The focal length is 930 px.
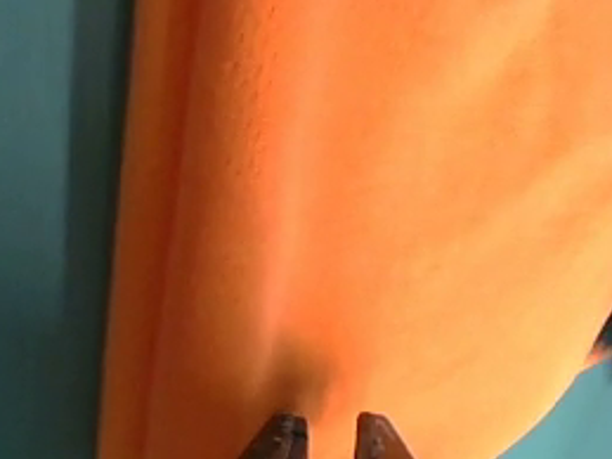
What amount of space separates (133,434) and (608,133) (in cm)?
10.2

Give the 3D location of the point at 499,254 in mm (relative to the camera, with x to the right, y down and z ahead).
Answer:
(34, 5, 162)

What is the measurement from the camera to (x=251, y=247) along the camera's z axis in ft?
0.364

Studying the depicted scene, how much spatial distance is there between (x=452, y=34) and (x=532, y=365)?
0.091 meters

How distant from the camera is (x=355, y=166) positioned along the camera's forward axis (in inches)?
4.88

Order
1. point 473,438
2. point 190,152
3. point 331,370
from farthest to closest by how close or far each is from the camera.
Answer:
1. point 473,438
2. point 331,370
3. point 190,152

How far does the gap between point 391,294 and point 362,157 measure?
29 mm

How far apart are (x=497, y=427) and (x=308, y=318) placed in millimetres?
80

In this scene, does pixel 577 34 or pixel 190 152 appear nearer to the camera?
pixel 190 152

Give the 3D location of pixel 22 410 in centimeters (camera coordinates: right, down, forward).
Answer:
(-3.2, 2.1, 10.4)

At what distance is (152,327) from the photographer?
0.373ft

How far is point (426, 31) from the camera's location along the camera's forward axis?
0.397ft

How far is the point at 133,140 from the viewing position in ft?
0.326

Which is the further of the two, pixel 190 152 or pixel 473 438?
pixel 473 438

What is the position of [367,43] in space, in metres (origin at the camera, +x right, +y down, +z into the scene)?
(0.007, -0.022, 0.113)

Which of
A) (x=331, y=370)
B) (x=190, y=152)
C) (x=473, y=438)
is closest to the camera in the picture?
(x=190, y=152)

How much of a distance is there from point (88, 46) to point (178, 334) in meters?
0.038

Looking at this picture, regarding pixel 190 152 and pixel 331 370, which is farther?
pixel 331 370

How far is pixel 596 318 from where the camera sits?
202mm

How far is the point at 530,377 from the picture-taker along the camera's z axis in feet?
0.638

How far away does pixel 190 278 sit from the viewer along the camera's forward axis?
0.359ft

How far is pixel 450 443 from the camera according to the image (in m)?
0.183
